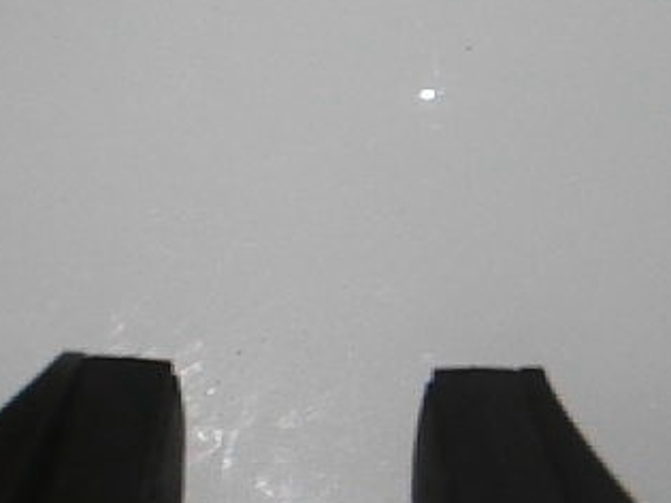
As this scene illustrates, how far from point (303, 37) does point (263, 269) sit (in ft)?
0.662

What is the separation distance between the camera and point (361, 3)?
0.667 m

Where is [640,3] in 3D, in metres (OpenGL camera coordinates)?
(0.185, 0.151, -0.635)

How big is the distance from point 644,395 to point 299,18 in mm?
344

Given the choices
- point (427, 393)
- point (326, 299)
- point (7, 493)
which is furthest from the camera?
point (326, 299)

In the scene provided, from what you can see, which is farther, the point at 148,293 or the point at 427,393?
the point at 148,293

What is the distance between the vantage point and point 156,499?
0.310 ft

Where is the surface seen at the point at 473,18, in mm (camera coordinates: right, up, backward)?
(86, 144, -642)

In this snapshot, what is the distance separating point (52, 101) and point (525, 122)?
28.0 cm

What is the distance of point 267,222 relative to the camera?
1.725 ft

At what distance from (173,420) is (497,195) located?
43.1 centimetres

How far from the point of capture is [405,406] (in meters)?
0.437

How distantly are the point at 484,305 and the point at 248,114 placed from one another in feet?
0.647

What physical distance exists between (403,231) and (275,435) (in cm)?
13.1

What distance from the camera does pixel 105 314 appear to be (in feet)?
1.613

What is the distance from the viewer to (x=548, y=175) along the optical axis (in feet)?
1.742

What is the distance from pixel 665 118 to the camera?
555 mm

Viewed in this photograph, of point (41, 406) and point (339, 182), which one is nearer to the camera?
point (41, 406)

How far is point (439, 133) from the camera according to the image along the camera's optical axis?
0.565m

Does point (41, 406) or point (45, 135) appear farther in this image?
point (45, 135)

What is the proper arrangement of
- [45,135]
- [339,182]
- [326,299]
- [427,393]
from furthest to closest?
[45,135], [339,182], [326,299], [427,393]

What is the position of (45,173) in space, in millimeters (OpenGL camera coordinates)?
(-160, 43, -573)

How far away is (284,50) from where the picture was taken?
638mm
